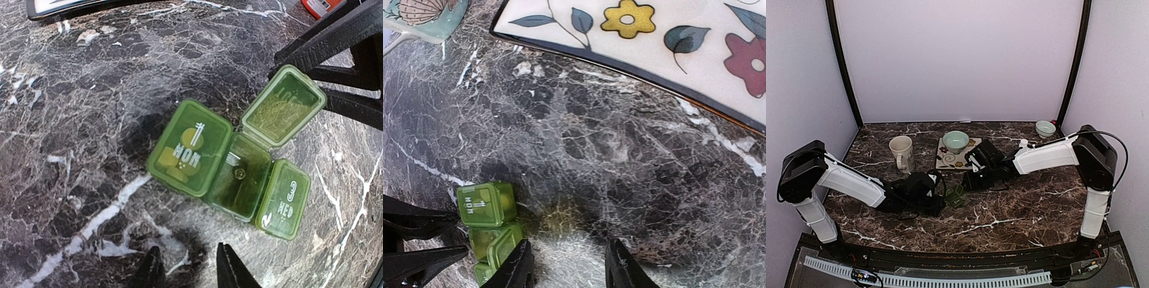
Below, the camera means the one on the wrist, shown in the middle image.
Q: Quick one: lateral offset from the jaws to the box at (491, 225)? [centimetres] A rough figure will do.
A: Just about 5 centimetres to the left.
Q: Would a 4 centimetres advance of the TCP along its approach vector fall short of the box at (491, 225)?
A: no
